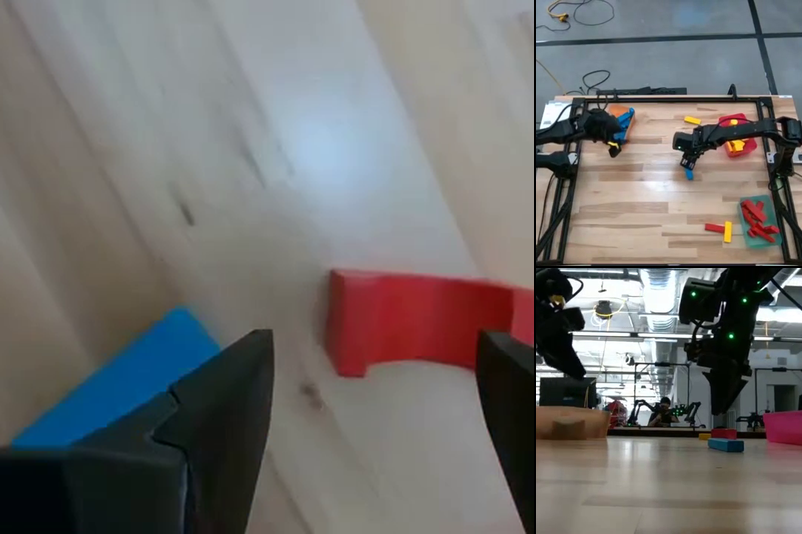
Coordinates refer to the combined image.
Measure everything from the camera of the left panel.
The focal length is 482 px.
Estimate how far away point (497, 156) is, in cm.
17.0
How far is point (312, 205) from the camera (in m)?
0.16
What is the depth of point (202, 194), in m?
0.16
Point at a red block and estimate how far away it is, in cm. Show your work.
Pixel: (429, 322)
Opposite edges: (429, 361), (434, 276)
Size in pixels = sqrt((434 - 429)^2 + (361 - 276)^2) = 85 px
True size: about 2.9 cm
Depth = focal length * true size / size in pixels = 482 * 2.9 / 85 = 16.4 cm
